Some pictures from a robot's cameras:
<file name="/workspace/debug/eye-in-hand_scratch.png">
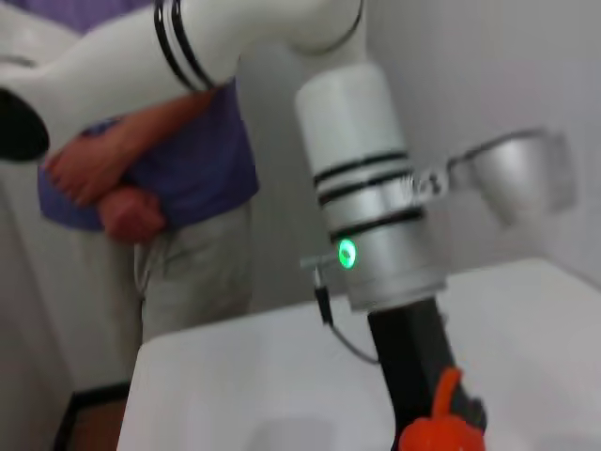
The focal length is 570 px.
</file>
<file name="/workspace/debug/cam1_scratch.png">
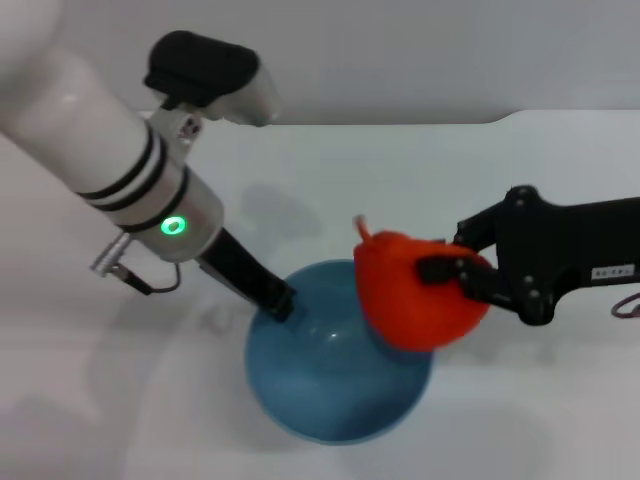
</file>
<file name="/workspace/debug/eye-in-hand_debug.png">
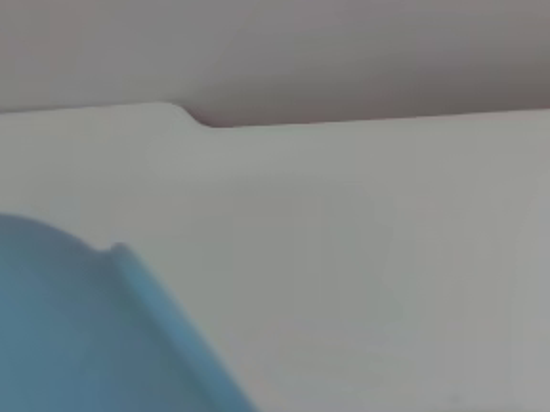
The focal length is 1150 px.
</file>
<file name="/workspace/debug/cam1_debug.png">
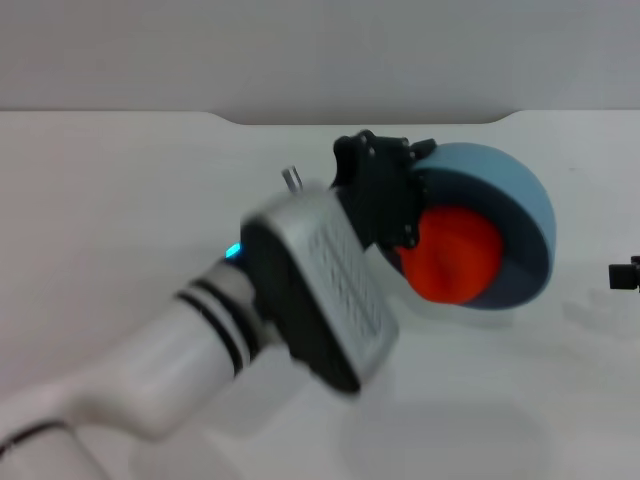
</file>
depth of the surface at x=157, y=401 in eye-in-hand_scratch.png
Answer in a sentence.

It's 612 mm away.

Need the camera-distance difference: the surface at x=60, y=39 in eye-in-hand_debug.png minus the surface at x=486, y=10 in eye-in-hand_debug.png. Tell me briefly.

135 mm behind.

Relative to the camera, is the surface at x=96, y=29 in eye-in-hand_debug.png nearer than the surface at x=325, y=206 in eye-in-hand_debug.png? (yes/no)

no

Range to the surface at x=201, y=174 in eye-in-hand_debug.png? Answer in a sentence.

It's 579 mm away.

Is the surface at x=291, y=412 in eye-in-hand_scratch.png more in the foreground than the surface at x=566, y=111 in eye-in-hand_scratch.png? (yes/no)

yes

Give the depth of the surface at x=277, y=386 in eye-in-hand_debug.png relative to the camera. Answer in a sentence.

It's roughly 449 mm from the lens.

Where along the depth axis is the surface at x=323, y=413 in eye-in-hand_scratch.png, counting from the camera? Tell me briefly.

550 mm.

